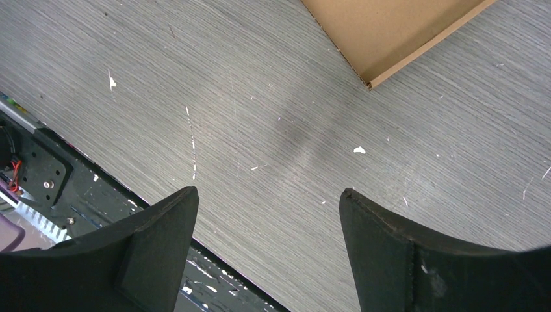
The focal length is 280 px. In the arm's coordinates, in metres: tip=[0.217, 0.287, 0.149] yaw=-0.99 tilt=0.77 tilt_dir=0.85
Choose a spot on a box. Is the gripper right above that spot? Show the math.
Box: at (383, 32)
Spot straight below the gripper: (302, 159)
Gap right in the image ≈ 0.071 m
Gap up in the image ≈ 0.115 m
Image right, in the arm's axes = (cos(yaw), sin(yaw)) = (cos(-0.99), sin(-0.99)) = (0.549, -0.836)
Image up, in the arm's axes = (-sin(yaw), cos(yaw)) = (0.836, 0.549)
Move = gap right × image right + gap up × image up = 0.071 × (0.549, -0.836) + 0.115 × (0.836, 0.549) = (0.135, 0.004) m
Target = tip + move = (0.217, 0.287) + (0.135, 0.004) = (0.352, 0.291) m
Distance to move = √(0.135² + 0.004²) = 0.135 m
Lined up (within 0.02 m)? 0.135 ≥ 0.02, so no
